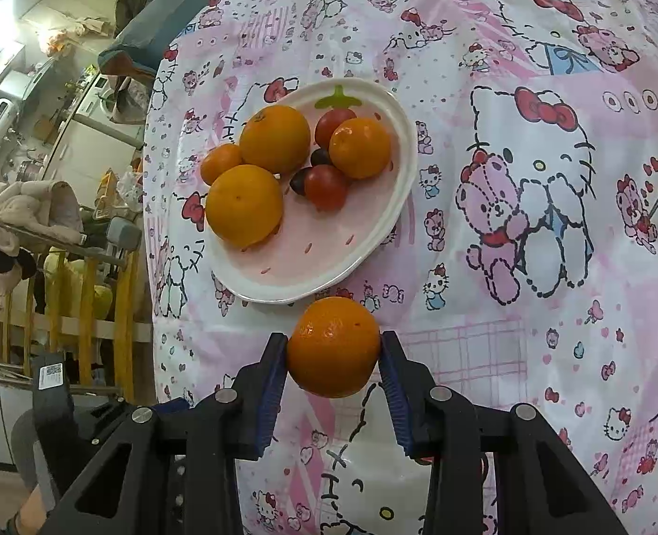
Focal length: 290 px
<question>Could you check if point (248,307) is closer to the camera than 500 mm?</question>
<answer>Yep.</answer>
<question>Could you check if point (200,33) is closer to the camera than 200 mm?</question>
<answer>Nope.</answer>
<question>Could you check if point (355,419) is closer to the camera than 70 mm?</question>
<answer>Nope.</answer>
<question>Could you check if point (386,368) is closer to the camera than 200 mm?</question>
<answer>Yep.</answer>
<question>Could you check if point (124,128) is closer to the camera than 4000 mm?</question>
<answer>Yep.</answer>
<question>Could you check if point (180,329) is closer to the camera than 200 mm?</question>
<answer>Nope.</answer>
